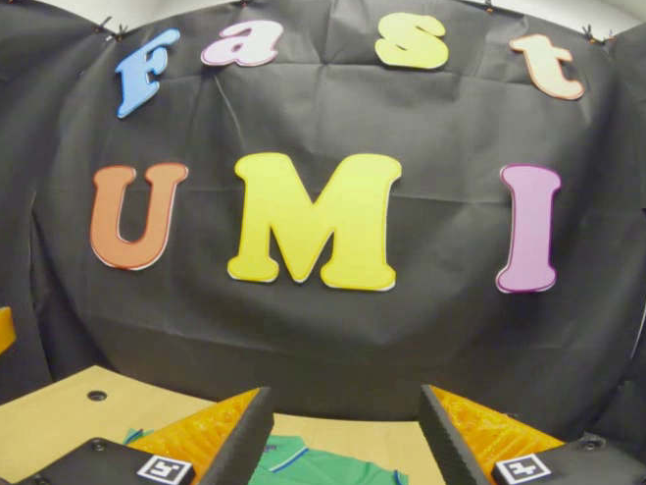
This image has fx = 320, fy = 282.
Operator: How much distance separates the camera from the booth wall @ (343, 335), in inches?
Robot: Around 24.0 inches.
Operator: Distance of the surface at (472, 419) from the lens, in inches?
Robot: I'd say 3.6 inches.
Operator: The surface at (126, 118) from the booth wall @ (343, 335), distance, in inches?
Robot: I get 34.6 inches.
Operator: How far into the scene is the surface at (238, 483), counting from the camera, in inches?
Robot: About 3.0 inches.
Operator: Compute the depth of the surface at (404, 205) in camera coordinates. Report lengths in inches.
Robot: 24.4 inches, roughly.
Operator: How far away does the surface at (96, 281) sit from the point where this was shot, in inches?
Robot: It's about 26.1 inches away.
Operator: If I'm looking through this camera, how far away is the surface at (126, 118), in inches?
Robot: It's about 27.7 inches away.
